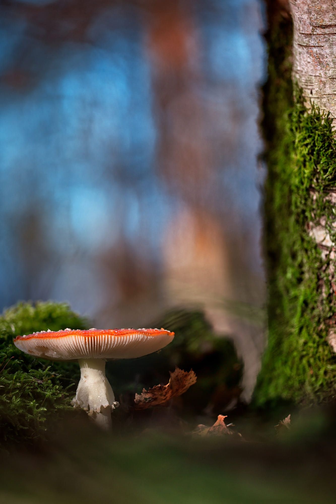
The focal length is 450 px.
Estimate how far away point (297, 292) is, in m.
0.428
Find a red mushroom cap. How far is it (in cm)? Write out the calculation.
Location: (92, 343)
Endpoints: (15, 345), (171, 340)
Size in the image = sqrt((171 - 15)^2 + (345 - 340)^2) = 156 px
True size: about 11.1 cm
Depth = focal length * true size / size in the image = 450 * 11.1 / 156 = 32.0 cm
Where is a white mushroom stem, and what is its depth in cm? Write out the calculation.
Location: (95, 392)
Endpoints: (87, 358), (104, 429)
Size in the image = sqrt((104 - 87)^2 + (429 - 358)^2) = 73 px
True size: about 5.5 cm
Depth = focal length * true size / size in the image = 450 * 5.5 / 73 = 33.9 cm
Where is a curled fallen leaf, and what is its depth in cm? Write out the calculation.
Location: (166, 390)
Endpoints: (135, 406), (194, 374)
Size in the image = sqrt((194 - 135)^2 + (406 - 374)^2) = 67 px
True size: about 5.5 cm
Depth = focal length * true size / size in the image = 450 * 5.5 / 67 = 36.9 cm
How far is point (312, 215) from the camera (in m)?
0.414
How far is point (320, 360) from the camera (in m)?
0.405
